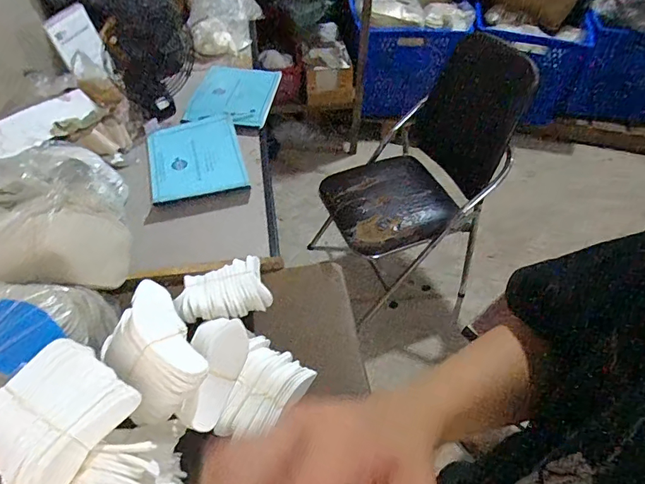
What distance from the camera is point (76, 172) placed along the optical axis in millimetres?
823

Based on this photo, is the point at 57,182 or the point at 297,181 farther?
the point at 297,181

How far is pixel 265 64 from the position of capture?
2.07 meters

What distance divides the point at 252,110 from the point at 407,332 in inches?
38.99

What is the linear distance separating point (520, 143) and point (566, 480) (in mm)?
2312

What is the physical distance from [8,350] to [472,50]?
5.686ft

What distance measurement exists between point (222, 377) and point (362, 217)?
0.97 m

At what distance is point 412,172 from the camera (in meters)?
1.56

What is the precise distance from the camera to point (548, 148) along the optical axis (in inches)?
96.74

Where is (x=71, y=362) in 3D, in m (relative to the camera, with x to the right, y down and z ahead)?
(-0.308, 0.148, 0.542)

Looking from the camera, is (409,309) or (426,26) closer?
(409,309)

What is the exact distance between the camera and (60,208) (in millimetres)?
715

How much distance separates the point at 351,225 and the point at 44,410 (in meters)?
1.10

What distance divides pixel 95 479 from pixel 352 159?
7.396 ft

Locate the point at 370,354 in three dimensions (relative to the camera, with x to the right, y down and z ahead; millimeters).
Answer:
(165, 386, 1510)

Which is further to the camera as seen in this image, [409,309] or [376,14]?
[376,14]

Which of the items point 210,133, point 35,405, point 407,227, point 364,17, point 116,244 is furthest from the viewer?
point 364,17

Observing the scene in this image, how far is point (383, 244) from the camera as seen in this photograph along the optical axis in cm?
143.1

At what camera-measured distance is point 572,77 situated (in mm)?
1901

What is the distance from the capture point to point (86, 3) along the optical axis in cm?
128.4

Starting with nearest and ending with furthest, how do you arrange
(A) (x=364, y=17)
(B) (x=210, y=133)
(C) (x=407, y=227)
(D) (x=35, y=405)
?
(D) (x=35, y=405) < (B) (x=210, y=133) < (C) (x=407, y=227) < (A) (x=364, y=17)

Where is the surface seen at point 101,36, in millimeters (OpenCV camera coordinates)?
(-651, -606, 1299)

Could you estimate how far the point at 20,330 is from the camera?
57.3cm
